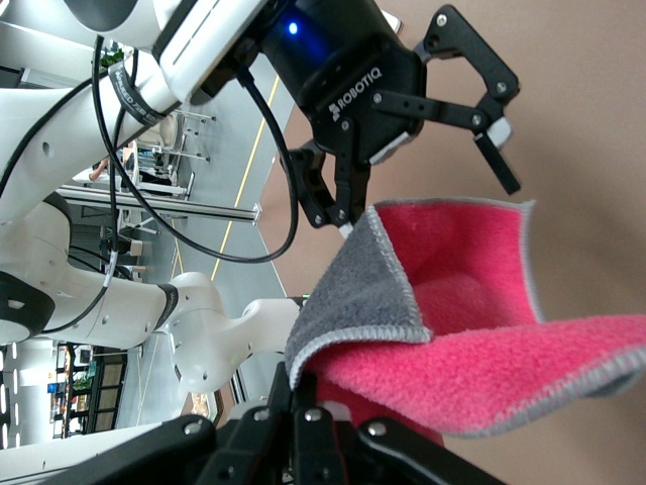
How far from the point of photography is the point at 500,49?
0.63 metres

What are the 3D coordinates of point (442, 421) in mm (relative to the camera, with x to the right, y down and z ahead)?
(35, 53, 115)

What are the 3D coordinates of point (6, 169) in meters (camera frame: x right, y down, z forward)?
(-0.302, -0.071, 0.366)

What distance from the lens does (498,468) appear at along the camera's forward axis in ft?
1.89

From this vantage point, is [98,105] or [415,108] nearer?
[415,108]

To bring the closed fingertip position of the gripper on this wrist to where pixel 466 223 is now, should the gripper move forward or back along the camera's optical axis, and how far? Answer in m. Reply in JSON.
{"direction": "forward", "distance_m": 0.081}

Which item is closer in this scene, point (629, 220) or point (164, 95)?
point (164, 95)

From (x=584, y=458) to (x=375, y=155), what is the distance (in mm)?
473

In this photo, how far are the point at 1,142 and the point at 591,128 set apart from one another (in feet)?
2.19

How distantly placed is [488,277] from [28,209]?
453 mm

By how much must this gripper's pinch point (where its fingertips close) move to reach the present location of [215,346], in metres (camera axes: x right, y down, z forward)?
(-0.176, 0.113, 0.497)

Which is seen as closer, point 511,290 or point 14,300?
point 511,290

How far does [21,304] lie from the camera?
0.44m

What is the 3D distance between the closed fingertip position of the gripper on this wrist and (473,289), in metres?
0.14

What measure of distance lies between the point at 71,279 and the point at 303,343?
1.625 feet

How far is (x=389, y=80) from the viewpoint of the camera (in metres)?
0.28

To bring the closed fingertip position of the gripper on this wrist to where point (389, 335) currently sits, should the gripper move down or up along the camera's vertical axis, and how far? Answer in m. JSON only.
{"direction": "up", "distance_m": 0.029}

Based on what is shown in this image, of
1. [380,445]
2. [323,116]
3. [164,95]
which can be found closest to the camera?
[380,445]

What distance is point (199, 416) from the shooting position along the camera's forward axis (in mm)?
115

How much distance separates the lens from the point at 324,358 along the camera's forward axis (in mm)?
144

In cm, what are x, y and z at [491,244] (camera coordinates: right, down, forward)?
(10.5, 0.0, 24.8)

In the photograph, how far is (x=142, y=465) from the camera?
95mm

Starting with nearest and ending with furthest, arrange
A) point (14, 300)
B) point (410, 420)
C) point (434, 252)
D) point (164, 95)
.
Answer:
point (410, 420) < point (434, 252) < point (164, 95) < point (14, 300)

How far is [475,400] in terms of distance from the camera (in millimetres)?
111

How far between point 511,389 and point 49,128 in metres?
0.43

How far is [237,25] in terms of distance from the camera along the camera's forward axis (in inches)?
10.38

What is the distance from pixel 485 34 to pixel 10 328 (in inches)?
31.55
